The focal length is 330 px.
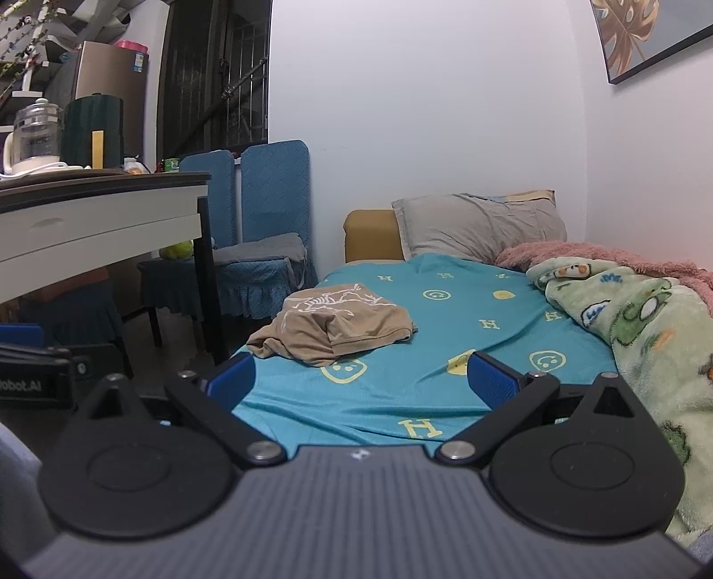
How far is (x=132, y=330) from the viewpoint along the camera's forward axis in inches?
60.20

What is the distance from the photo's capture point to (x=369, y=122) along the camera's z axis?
1.384 m

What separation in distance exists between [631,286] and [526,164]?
887 mm

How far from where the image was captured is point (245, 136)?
1632 mm

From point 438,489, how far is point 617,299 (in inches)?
28.74

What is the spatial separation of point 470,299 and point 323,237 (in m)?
0.903

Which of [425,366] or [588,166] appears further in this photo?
[588,166]

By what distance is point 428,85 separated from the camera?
1.278 metres

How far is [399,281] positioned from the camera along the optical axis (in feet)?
3.304

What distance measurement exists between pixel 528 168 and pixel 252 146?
1300mm

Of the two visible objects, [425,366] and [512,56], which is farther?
[512,56]

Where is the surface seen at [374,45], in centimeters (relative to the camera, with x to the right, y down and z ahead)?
(4.8, -108.3, 127.4)

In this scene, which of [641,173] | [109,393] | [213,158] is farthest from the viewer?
[213,158]

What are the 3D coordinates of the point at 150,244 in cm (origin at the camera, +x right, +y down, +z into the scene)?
(-54.2, -8.4, 71.9)

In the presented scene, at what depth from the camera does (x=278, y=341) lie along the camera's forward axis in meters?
0.566

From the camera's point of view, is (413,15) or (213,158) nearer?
(413,15)

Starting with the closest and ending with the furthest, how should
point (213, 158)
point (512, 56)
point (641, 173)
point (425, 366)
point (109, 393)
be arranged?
point (109, 393) < point (425, 366) < point (641, 173) < point (512, 56) < point (213, 158)

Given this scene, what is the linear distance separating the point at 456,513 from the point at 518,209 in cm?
132.7

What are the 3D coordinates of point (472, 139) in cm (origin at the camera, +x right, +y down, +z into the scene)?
(46.9, -59.8, 130.0)

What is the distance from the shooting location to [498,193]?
132.7cm

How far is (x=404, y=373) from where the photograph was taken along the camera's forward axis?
1.625ft

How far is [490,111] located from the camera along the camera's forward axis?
124.7cm

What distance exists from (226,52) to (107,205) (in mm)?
1583
